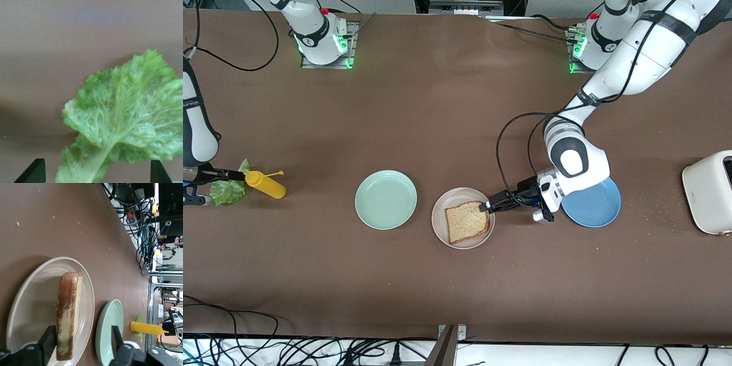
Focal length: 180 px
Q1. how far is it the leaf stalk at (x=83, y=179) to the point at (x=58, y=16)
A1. 14.5cm

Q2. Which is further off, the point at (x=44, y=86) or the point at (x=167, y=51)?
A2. the point at (x=44, y=86)

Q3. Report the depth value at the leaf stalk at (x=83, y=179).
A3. 16.4cm

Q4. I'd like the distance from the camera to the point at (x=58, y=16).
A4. 15.4cm

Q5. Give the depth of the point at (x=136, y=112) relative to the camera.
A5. 15.4cm

